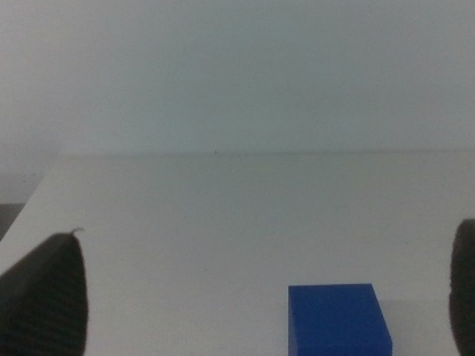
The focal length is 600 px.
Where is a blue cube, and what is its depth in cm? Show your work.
Position in the image: (338, 328)
Endpoints: (290, 320), (383, 320)
Size in pixels = 383 - 290 = 93 px
Real size ~ 5.2 cm
Distance = focal length * real size / size in pixels = 600 * 5.2 / 93 = 33.5 cm
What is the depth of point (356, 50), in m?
0.612
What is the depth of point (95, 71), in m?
0.623
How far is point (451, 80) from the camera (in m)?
0.624
